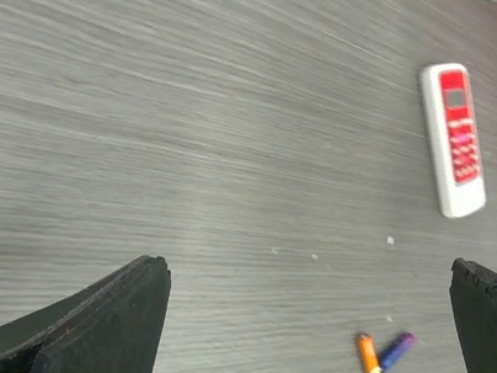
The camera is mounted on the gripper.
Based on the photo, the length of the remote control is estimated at 5.3 inches.
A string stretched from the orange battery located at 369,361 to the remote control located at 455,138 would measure 8.0 inches.
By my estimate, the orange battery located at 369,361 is 13.9 inches from the camera.
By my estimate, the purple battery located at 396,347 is 14.9 inches from the camera.
